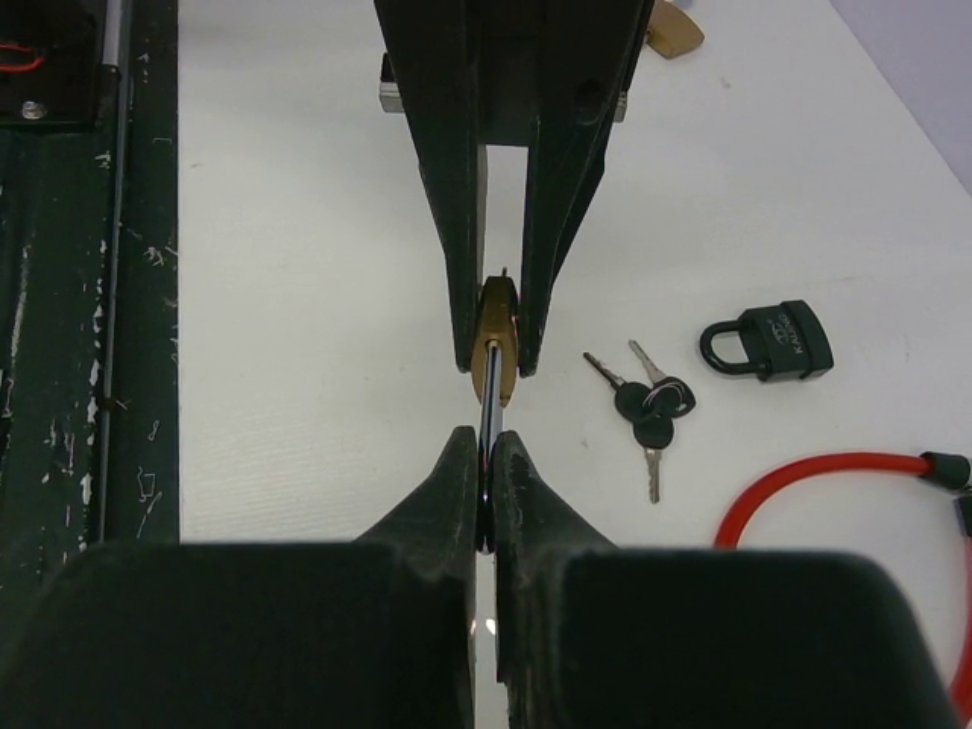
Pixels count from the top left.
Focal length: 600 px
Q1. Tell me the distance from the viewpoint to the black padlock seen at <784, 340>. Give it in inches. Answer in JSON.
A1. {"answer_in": 16.1}

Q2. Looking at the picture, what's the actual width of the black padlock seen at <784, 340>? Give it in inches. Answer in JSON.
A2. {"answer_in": 2.1}

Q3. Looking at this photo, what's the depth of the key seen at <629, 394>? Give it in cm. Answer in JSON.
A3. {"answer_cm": 38.8}

